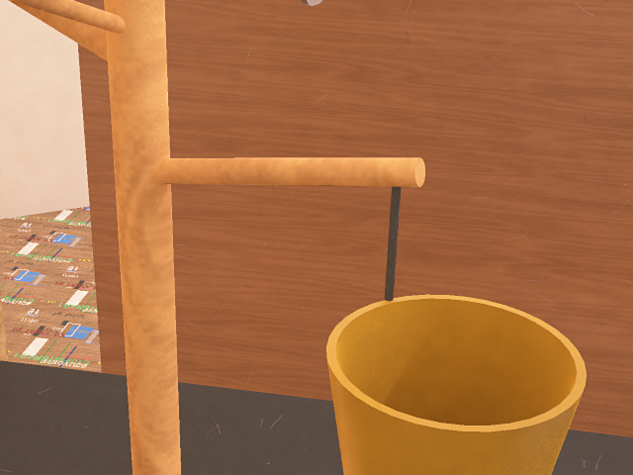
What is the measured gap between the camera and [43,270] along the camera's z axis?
9.492 ft

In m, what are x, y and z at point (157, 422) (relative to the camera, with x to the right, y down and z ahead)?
(-0.067, 0.078, 0.408)

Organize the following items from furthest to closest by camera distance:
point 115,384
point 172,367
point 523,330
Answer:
point 115,384, point 172,367, point 523,330

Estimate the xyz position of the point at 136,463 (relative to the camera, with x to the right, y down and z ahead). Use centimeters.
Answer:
(-7.8, 9.9, 42.0)

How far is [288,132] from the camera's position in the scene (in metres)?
0.802

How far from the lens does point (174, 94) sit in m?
0.806

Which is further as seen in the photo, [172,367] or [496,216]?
[496,216]

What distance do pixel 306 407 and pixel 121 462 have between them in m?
0.126

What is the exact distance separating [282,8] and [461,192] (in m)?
0.209

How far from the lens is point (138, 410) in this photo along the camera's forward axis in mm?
407

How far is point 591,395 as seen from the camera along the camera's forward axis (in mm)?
854

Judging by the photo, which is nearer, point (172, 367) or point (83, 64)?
point (172, 367)

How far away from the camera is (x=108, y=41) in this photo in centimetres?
34.6

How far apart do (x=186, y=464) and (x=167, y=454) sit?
0.161 m

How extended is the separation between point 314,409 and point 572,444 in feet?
0.541

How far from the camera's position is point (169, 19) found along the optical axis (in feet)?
2.560

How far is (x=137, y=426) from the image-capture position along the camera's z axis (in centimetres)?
41.0

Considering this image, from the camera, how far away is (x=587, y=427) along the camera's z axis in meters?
0.868

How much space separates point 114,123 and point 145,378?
109 millimetres

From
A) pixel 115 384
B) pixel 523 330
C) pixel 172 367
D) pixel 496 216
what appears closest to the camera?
pixel 523 330

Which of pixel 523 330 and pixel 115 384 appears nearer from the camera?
pixel 523 330

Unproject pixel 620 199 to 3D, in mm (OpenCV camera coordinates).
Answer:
(246, -31, 777)

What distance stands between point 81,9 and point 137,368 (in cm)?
15.3
